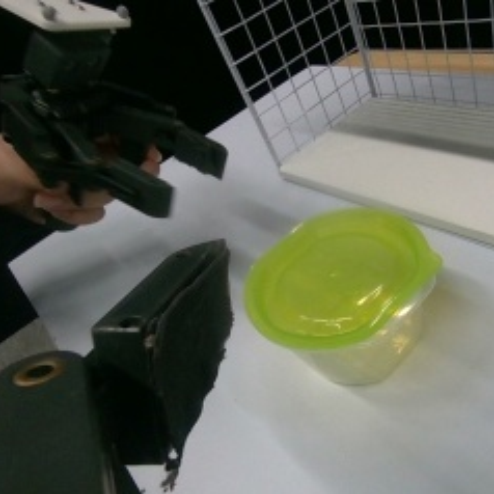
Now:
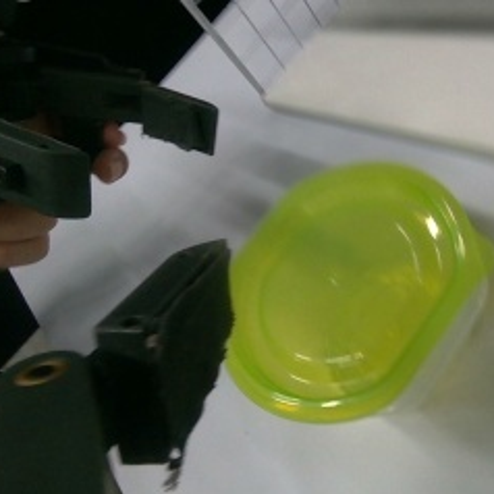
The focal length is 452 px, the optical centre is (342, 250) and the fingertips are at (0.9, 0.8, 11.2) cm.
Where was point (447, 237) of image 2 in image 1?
[413, 255]
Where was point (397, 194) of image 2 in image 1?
[384, 229]
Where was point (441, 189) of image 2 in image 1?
[415, 229]
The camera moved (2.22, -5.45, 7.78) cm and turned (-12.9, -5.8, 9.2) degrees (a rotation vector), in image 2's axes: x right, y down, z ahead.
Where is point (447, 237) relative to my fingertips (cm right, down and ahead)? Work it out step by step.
Same point in image 1: (413, 255)
Lens distortion: small
With the camera's turn undone = (413, 255) rotated by (12.9, 5.8, -9.2) degrees = (455, 135)
Shift in y = 135 - 237 = -102 px
Pixels from centre = 135 - 250 = -115 px
Depth = (focal length × move down - pixels from centre × move ahead) / shift = (452 × (-5.45) - (-115) × 7.78) / (-102) = (-2463.4 - (-894.7)) / (-102) = -1568.7 / (-102) = 15.4 cm
Right of the camera = (x - centre x) × depth / focal length = (447 - 342) × 15.4 / 452 = 3.6 cm
Down from the camera = (y - centre y) × depth / focal length = (237 - 250) × 15.4 / 452 = -0.4 cm
From the fingertips = (right, down, depth) - fingertips = (3.6, -0.4, 15.4) - (0.9, 0.8, 11.2) = (2.7, -1.2, 4.2) cm
Is that point where the fingertips would close? no
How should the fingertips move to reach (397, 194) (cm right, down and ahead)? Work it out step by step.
Same point in image 1: (384, 229)
Lens distortion: small
With the camera's turn undone = (384, 229) rotated by (12.9, 5.8, -9.2) degrees = (421, 113)
Shift in y = 113 - 194 = -81 px
Pixels from centre = 113 - 250 = -137 px
Depth = (focal length × move down - pixels from centre × move ahead) / shift = (452 × (-5.45) - (-137) × 7.78) / (-81) = (-2463.4 - (-1065.86)) / (-81) = -1397.54 / (-81) = 17.3 cm
Right of the camera = (x - centre x) × depth / focal length = (397 - 342) × 17.3 / 452 = 2.1 cm
Down from the camera = (y - centre y) × depth / focal length = (194 - 250) × 17.3 / 452 = -2.1 cm
From the fingertips = (right, down, depth) - fingertips = (2.1, -2.1, 17.3) - (0.9, 0.8, 11.2) = (1.2, -2.9, 6.1) cm
Is that point where the fingertips would close? no
